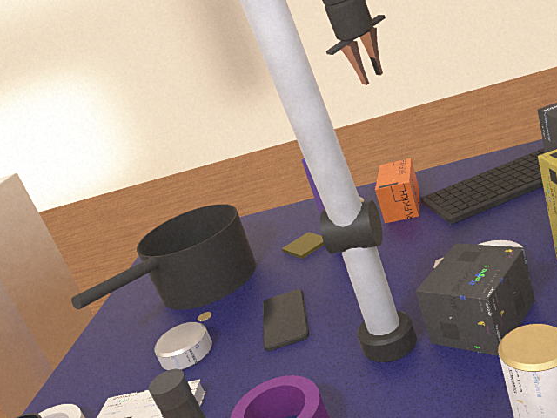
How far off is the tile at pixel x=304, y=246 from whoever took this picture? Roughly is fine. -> approx. 1.2 meters
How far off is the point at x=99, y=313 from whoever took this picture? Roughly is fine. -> approx. 1.2 meters
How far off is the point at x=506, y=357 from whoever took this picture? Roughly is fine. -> approx. 0.5 meters
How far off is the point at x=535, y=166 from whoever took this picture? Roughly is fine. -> approx. 1.1 meters
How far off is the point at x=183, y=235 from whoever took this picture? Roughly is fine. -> approx. 1.3 meters
